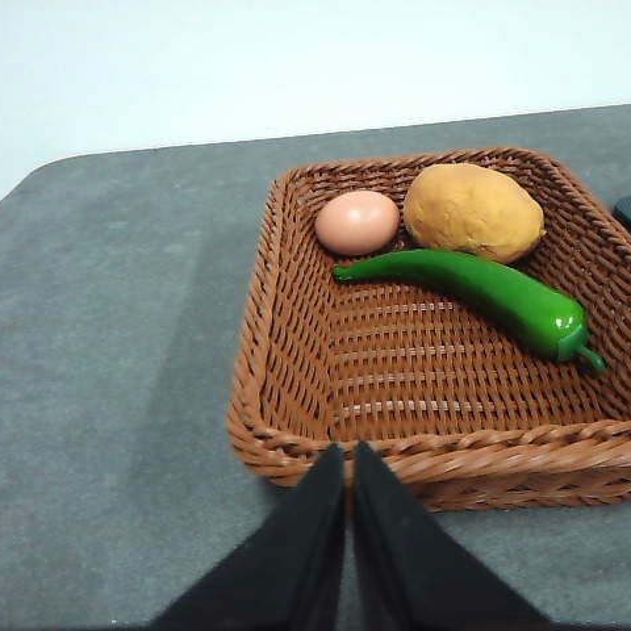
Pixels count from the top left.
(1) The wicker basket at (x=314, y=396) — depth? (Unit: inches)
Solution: The depth is 11.3 inches.
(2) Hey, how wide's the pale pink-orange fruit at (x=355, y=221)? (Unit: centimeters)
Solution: I'd put it at 5.7 centimeters.
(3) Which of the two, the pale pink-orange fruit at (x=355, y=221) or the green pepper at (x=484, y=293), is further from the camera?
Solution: The pale pink-orange fruit lies farther out.
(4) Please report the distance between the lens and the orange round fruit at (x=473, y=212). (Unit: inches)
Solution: Depth: 14.2 inches.
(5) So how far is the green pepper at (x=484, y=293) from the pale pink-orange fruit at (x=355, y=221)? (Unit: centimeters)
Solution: 11.1 centimeters or so.
